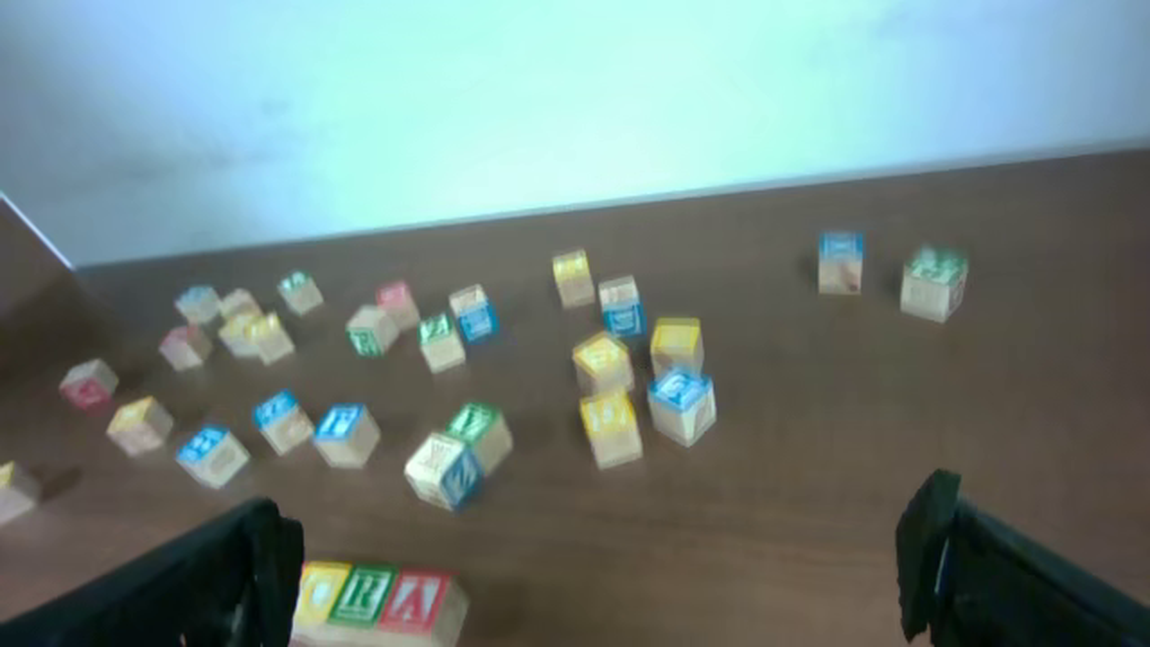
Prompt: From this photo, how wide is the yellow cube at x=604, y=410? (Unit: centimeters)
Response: 3.0 centimeters

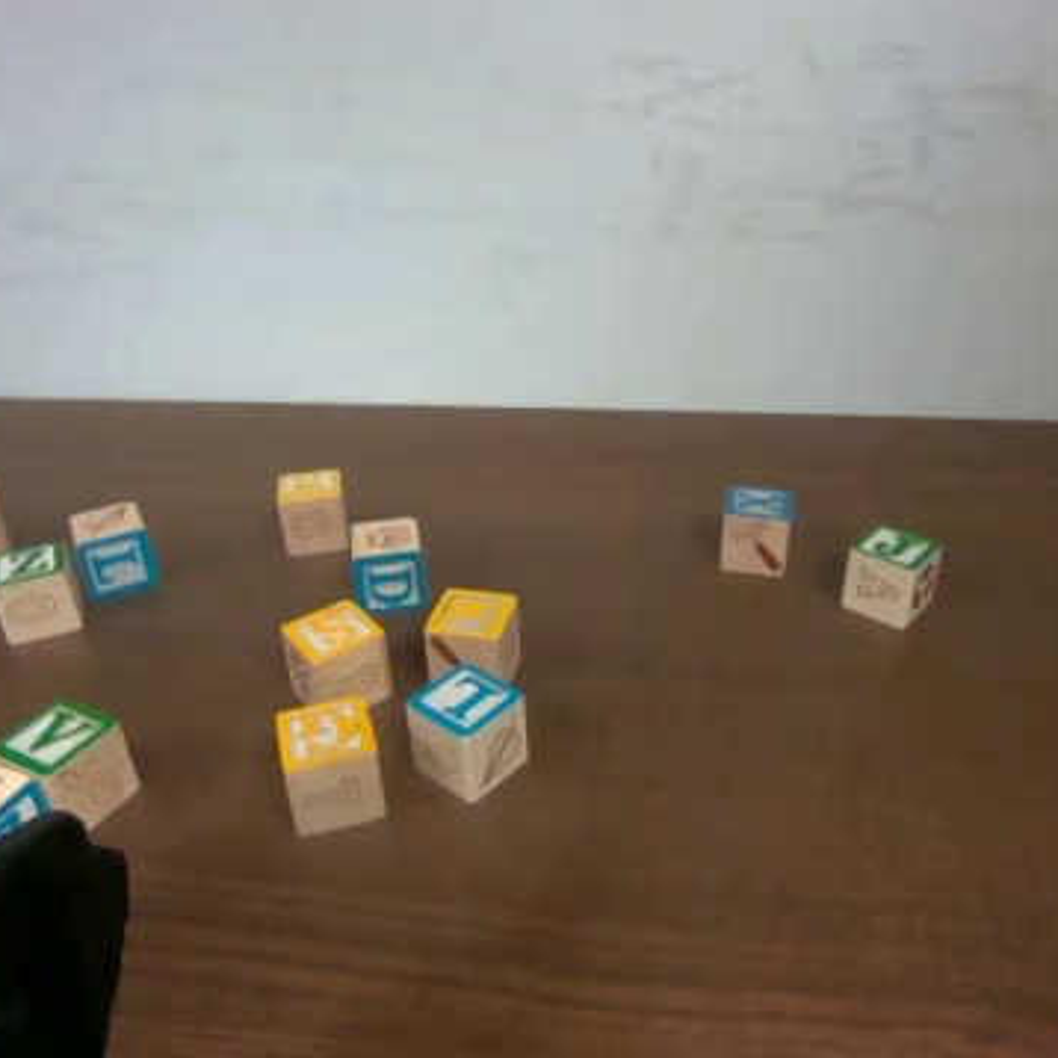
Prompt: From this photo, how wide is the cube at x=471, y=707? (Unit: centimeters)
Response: 4.5 centimeters

